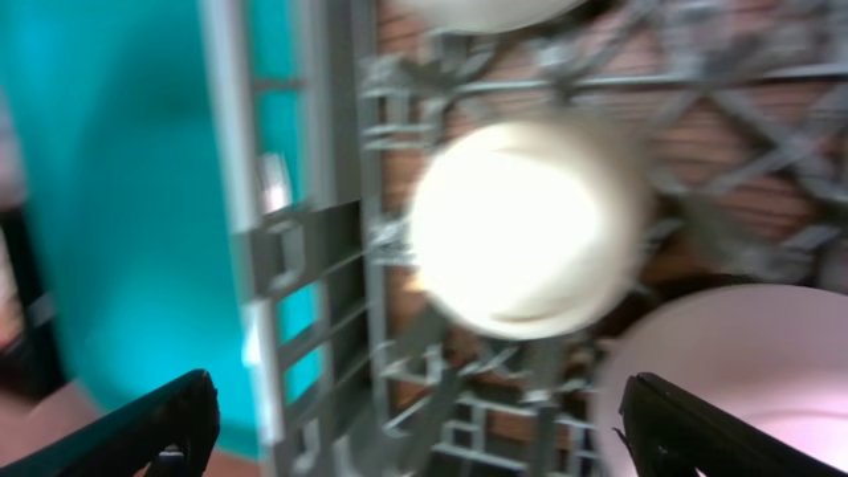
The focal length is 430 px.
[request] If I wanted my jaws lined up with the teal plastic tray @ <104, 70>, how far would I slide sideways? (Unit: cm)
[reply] 22.9 centimetres to the left.
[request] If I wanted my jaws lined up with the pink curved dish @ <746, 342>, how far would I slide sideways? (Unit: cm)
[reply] 10.0 centimetres to the right.
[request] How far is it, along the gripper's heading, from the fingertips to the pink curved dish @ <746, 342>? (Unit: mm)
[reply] 34 millimetres.
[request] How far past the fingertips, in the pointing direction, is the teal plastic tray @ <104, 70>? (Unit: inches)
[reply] 10.0 inches.
